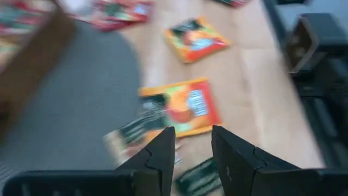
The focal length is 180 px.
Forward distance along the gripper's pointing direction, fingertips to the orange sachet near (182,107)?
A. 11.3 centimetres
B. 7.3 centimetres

B. 7.3 centimetres

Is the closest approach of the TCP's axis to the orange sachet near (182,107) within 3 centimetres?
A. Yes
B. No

A. Yes

